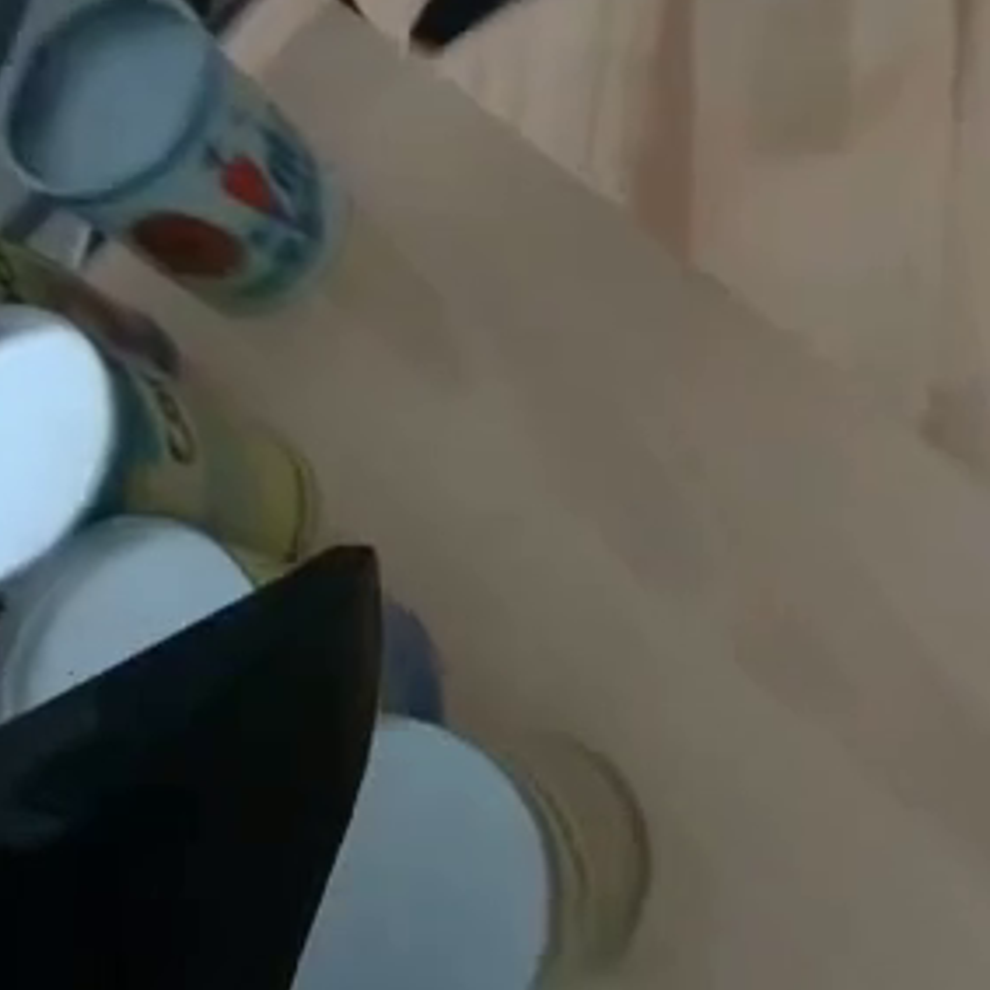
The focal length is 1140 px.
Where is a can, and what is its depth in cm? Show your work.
Pixel: (155, 145)
Opposite edges: (102, 230), (250, 81)
Size in pixels = sqrt((250 - 102)**2 + (230 - 81)**2) = 210 px
True size ~ 5.6 cm
Depth = focal length * true size / size in pixels = 1140 * 5.6 / 210 = 30.4 cm
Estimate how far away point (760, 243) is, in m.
0.496
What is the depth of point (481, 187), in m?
0.362
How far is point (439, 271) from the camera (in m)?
0.355
